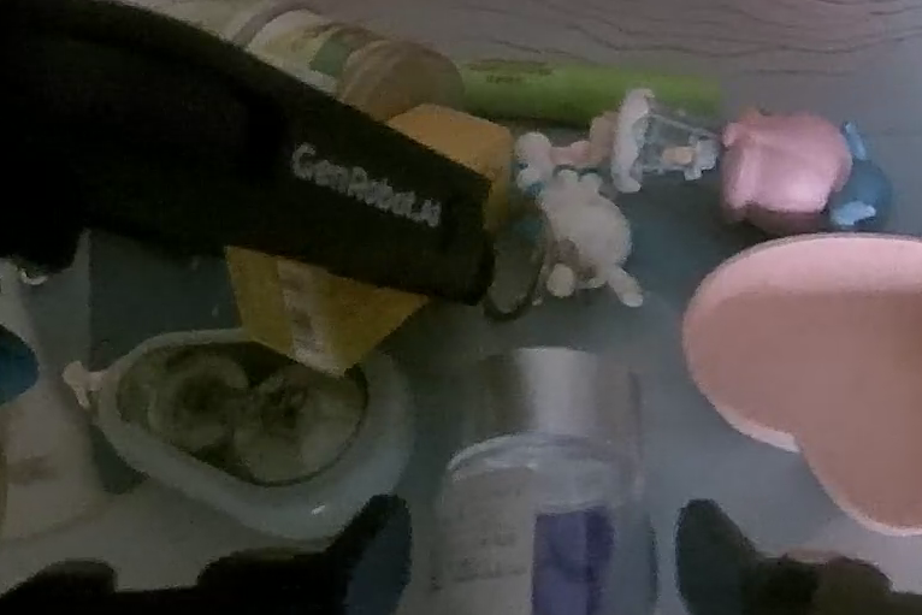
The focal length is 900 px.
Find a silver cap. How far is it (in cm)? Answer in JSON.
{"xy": [555, 391], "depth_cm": 15.1}
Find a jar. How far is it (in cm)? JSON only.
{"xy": [542, 603], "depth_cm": 12.7}
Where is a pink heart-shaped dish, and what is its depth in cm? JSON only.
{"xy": [863, 353], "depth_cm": 17.4}
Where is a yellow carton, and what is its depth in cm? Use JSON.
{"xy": [314, 315], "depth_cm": 16.0}
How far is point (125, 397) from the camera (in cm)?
19.3
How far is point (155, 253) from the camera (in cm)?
23.9
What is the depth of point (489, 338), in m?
0.205
